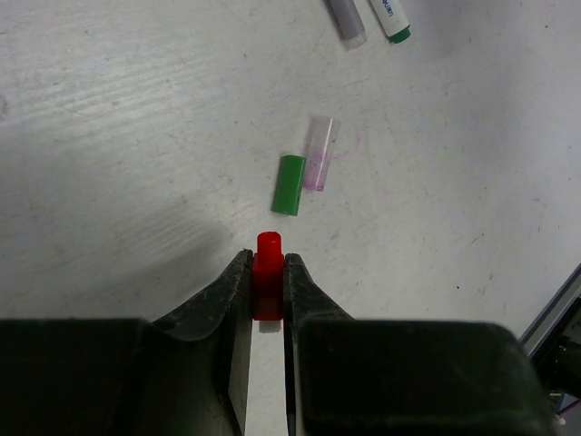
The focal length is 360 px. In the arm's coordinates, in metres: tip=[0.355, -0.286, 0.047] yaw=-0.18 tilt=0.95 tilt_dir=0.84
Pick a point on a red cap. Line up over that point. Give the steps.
Red cap: pixel (269, 258)
Where the gripper would land: (234, 248)
Offset right in the picture ≈ -0.007 m (measured parallel to the ground, though from here the point appears right of the landing spot)
Offset up in the picture ≈ 0.003 m
Picture right, in the arm's axes = (cos(yaw), sin(yaw)) = (cos(-0.18), sin(-0.18)) = (0.984, -0.179)
Picture up, in the arm's axes = (-sin(yaw), cos(yaw)) = (0.179, 0.984)
Move = offset right · picture right + offset up · picture up = -0.007 · (0.984, -0.179) + 0.003 · (0.179, 0.984) = (-0.006, 0.004) m
Target = tip + move = (0.355, -0.286) + (-0.006, 0.004) = (0.349, -0.282) m
Distance to move = √((-0.006)² + 0.004²) = 0.007 m
Lined up before moving (within 0.02 m)? 0.007 < 0.02, so yes
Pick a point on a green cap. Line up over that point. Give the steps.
Green cap: pixel (291, 172)
Where the gripper would land: (234, 248)
Offset right in the picture ≈ 0.029 m
Offset up in the picture ≈ 0.038 m
Picture right, in the arm's axes = (cos(yaw), sin(yaw)) = (cos(-0.18), sin(-0.18)) = (0.984, -0.179)
Picture up, in the arm's axes = (-sin(yaw), cos(yaw)) = (0.179, 0.984)
Move = offset right · picture right + offset up · picture up = 0.029 · (0.984, -0.179) + 0.038 · (0.179, 0.984) = (0.035, 0.032) m
Target = tip + move = (0.355, -0.286) + (0.035, 0.032) = (0.390, -0.254) m
Distance to move = √(0.035² + 0.032²) = 0.047 m
Lined up before moving (within 0.02 m)? 0.047 ≥ 0.02, so no
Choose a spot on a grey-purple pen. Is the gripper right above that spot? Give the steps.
Grey-purple pen: pixel (354, 34)
Where the gripper would land: (234, 248)
Offset right in the picture ≈ 0.068 m
Offset up in the picture ≈ 0.112 m
Picture right, in the arm's axes = (cos(yaw), sin(yaw)) = (cos(-0.18), sin(-0.18)) = (0.984, -0.179)
Picture up, in the arm's axes = (-sin(yaw), cos(yaw)) = (0.179, 0.984)
Move = offset right · picture right + offset up · picture up = 0.068 · (0.984, -0.179) + 0.112 · (0.179, 0.984) = (0.087, 0.098) m
Target = tip + move = (0.355, -0.286) + (0.087, 0.098) = (0.442, -0.188) m
Distance to move = √(0.087² + 0.098²) = 0.131 m
Lined up (within 0.02 m)? 0.131 ≥ 0.02, so no
